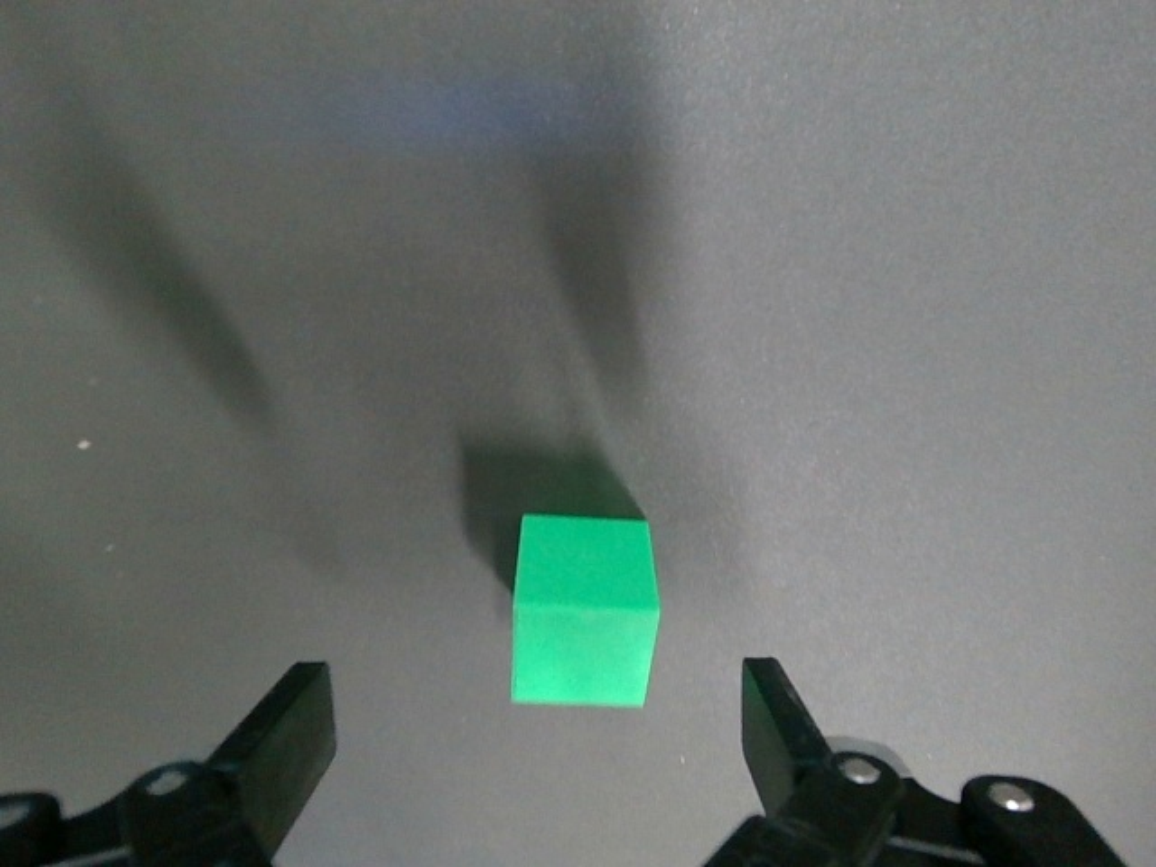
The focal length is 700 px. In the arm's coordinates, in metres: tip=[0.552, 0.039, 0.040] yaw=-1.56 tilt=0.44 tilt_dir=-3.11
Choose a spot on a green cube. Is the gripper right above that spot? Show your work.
Green cube: at (584, 582)
Going straight down, the gripper lands at: (541, 664)
Error right in the image: about 0.011 m
Error up in the image: about 0.020 m
Image right, in the arm's axes = (cos(yaw), sin(yaw)) = (cos(-1.56), sin(-1.56)) = (0.011, -1.000)
Image up, in the arm's axes = (-sin(yaw), cos(yaw)) = (1.000, 0.011)
Move = error right * image right + error up * image up = 0.011 * (0.011, -1.000) + 0.020 * (1.000, 0.011) = (0.020, -0.011) m
New position = tip + move = (0.552, 0.039) + (0.020, -0.011) = (0.572, 0.028) m
Length of the move = sqrt(0.020^2 + (-0.011)^2) = 0.023 m
Lined up (within 0.02 m)? 0.023 >= 0.02, so no
